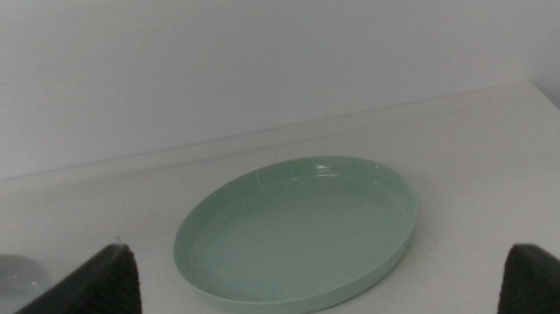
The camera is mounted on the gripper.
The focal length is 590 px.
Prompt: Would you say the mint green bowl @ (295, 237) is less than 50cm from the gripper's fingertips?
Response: Yes

